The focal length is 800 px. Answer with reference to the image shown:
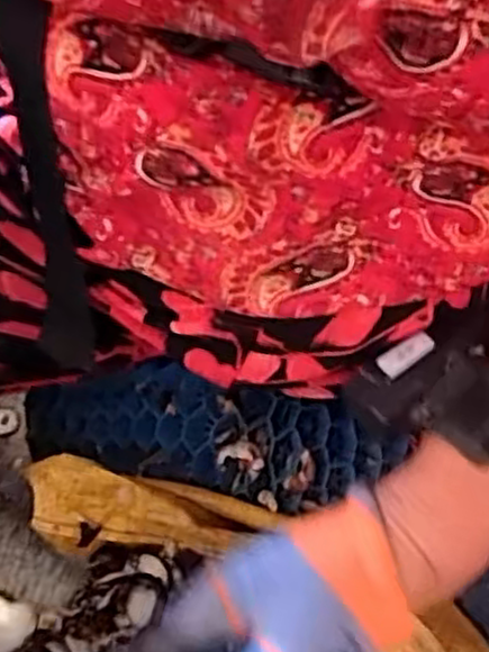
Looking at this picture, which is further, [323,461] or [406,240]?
[323,461]

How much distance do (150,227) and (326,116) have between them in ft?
0.283

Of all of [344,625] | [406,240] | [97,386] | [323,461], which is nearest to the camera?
[344,625]

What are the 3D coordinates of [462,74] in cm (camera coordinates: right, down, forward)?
(5.6, -6.3, 20.6)

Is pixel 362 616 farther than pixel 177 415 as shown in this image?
No

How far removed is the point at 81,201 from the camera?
0.338 meters

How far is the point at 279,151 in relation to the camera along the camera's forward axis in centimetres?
27.8

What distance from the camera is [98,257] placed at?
353mm

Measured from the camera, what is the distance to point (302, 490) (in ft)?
1.469

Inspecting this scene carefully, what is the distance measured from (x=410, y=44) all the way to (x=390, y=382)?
0.523 feet

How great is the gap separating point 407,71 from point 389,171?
74mm

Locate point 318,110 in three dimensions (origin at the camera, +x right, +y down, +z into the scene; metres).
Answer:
(0.025, -0.070, 0.272)

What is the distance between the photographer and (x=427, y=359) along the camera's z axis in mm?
326

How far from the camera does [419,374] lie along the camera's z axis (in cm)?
32.4

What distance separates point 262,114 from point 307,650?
179 mm

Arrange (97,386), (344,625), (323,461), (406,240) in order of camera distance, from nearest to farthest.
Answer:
(344,625) < (406,240) < (323,461) < (97,386)

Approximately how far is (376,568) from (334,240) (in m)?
0.120

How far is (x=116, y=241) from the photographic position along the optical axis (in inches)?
13.17

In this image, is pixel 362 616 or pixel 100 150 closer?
pixel 362 616

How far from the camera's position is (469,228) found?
298 mm

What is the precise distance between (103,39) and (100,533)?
0.262 metres

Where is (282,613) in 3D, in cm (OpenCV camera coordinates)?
(1.3, 9.7, 26.3)

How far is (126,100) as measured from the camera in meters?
0.294
